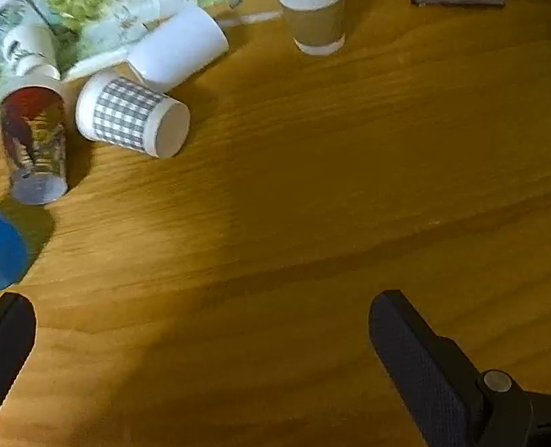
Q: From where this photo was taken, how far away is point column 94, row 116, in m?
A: 0.326
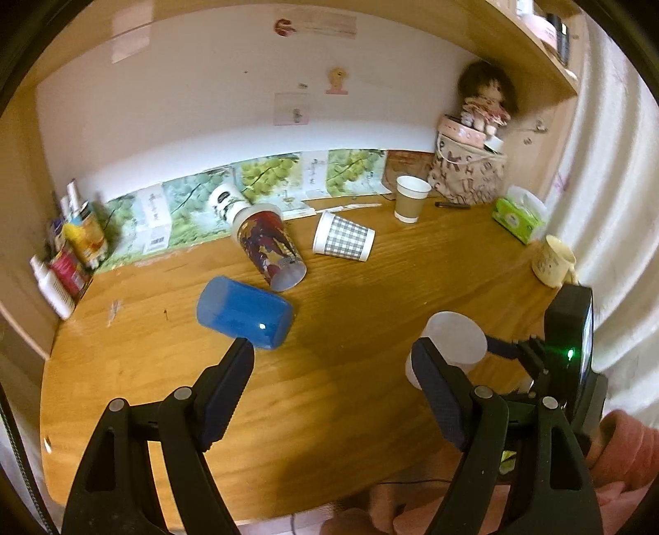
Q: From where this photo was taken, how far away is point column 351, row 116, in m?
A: 0.469
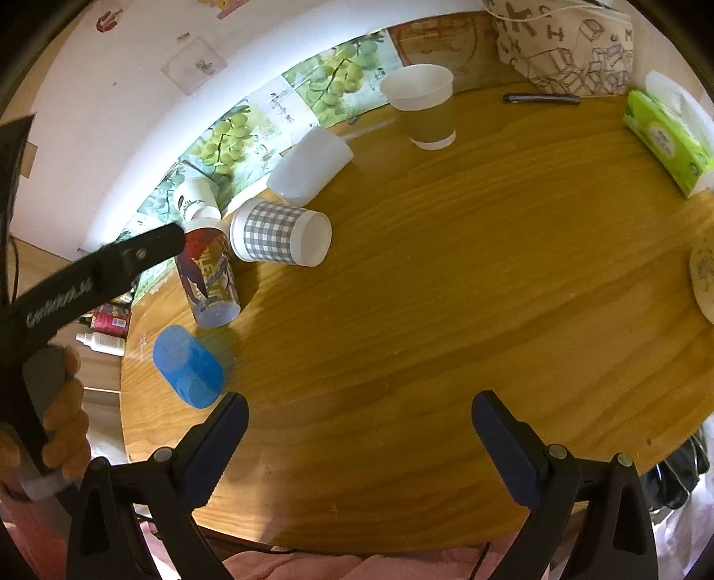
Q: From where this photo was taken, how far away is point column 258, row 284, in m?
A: 0.302
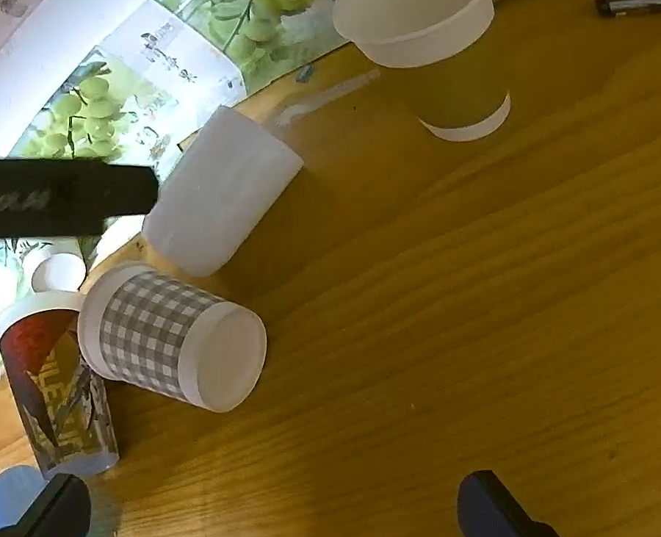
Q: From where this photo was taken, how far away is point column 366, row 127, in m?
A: 0.259
